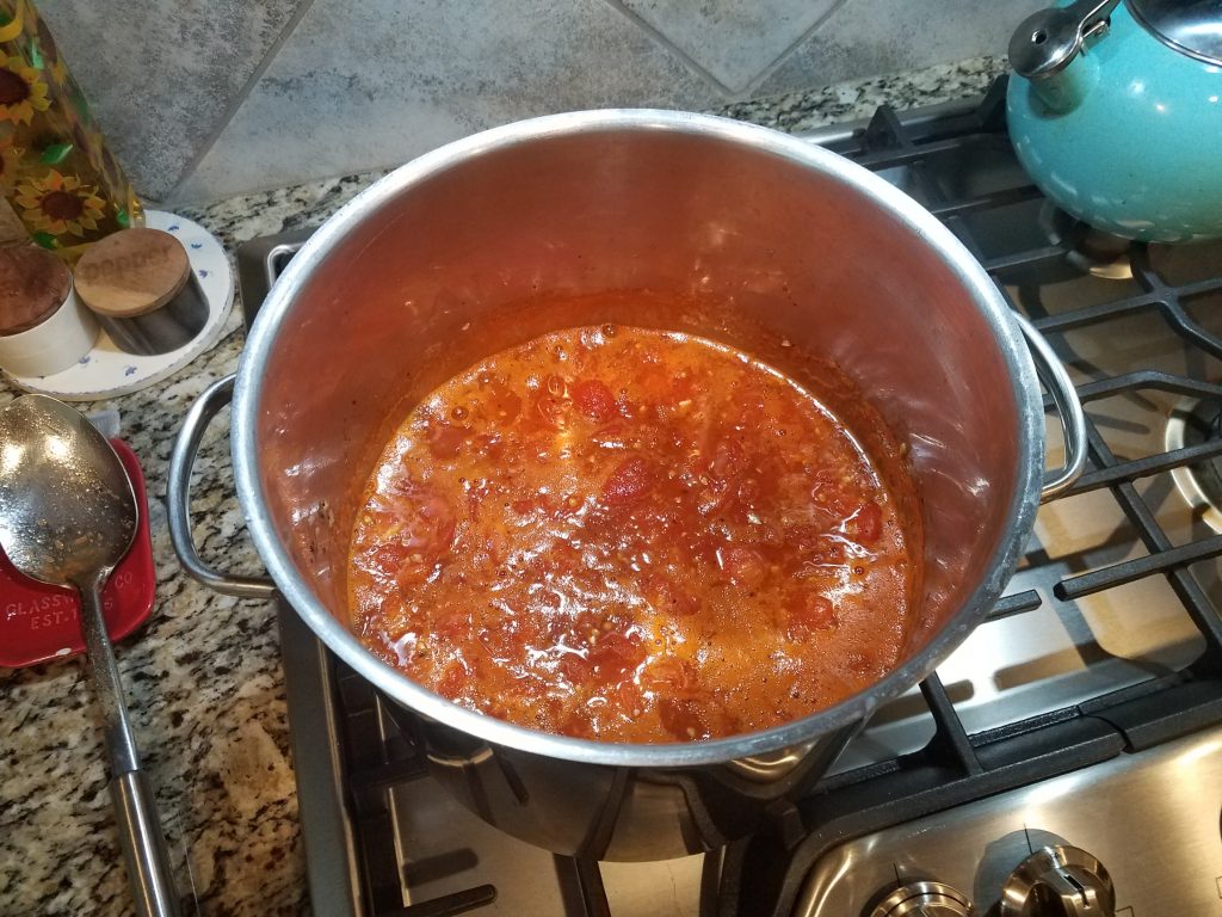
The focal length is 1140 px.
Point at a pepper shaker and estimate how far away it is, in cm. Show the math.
Position in the image: (142, 290)
Edge pixels: (94, 242), (190, 340)
Size in pixels = √((190 − 94)² + (340 − 242)²) = 137 px
True size ≈ 6.3 cm
Distance from the camera = focal length × true size / size in pixels = 1140 × 6.3 / 137 = 52.4 cm
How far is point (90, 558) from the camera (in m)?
0.474
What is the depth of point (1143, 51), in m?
0.482
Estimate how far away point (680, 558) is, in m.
0.518
